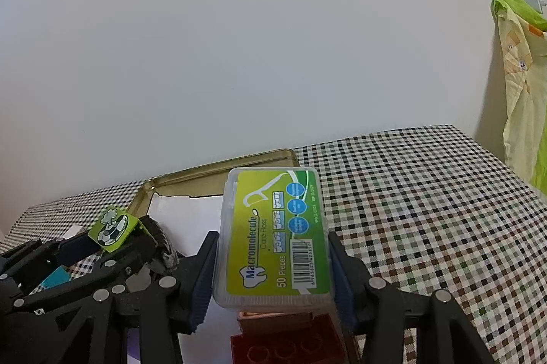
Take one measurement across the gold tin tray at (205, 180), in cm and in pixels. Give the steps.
Actual size ≈ 3.6 cm
Opposite edges: (207, 164), (215, 195)
Apparent size = √((215 - 207)² + (195 - 164)²) = 32 px
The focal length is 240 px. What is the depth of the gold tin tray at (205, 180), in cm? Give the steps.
Distance from the camera = focal length · actual size / apparent size = 240 · 3.6 / 32 = 27.0 cm
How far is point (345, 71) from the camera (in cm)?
28.8
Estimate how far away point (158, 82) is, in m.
0.29
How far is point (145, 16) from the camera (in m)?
0.23
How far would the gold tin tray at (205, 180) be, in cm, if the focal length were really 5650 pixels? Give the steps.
Distance from the camera = focal length · actual size / apparent size = 5650 · 3.6 / 32 = 635.6 cm
